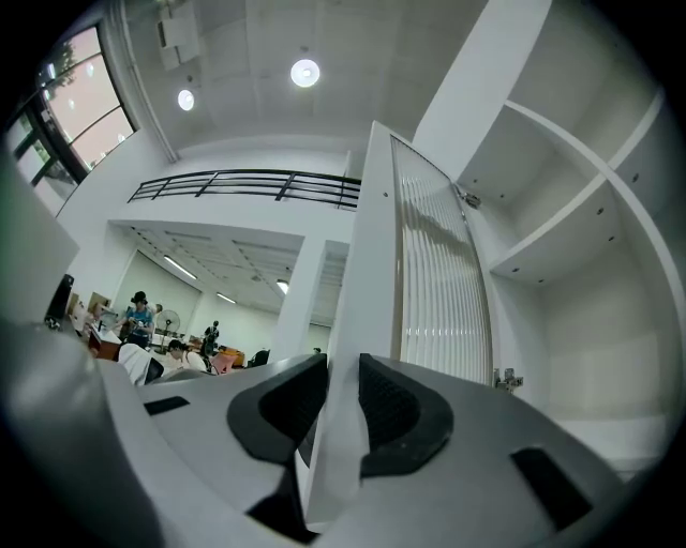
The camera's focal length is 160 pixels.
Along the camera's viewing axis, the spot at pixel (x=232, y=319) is 5.266 meters out.
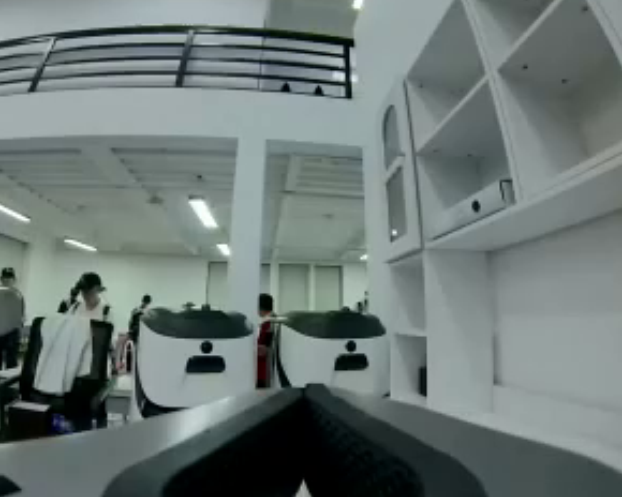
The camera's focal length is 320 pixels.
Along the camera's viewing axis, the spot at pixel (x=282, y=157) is 3.020 meters out.
